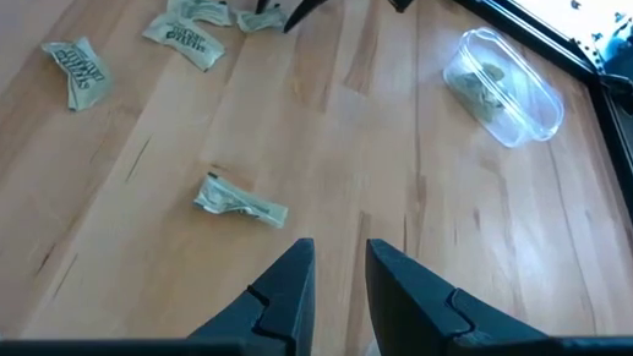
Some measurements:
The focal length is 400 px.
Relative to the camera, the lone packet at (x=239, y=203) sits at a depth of 268 millimetres.
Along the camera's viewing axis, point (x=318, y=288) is 272 millimetres out.
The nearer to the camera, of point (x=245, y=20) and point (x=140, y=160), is point (x=140, y=160).
